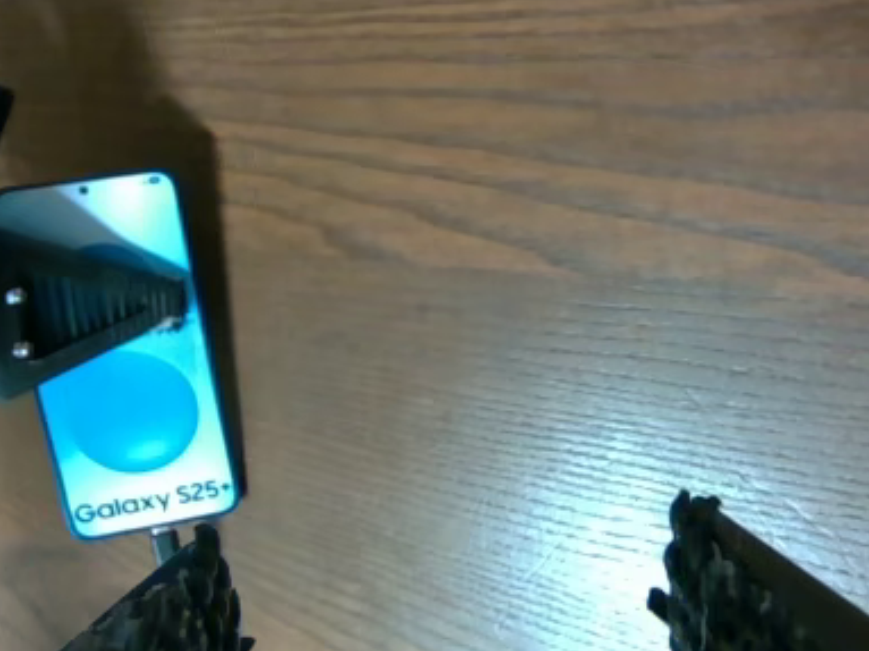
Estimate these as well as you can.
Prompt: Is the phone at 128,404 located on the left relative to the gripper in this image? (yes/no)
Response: yes

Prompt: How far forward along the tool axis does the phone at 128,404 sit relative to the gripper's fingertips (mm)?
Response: 202mm.

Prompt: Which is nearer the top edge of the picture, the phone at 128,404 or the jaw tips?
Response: The phone at 128,404.

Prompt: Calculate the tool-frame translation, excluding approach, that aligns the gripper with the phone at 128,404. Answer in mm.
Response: Left: 131mm / down: 95mm.

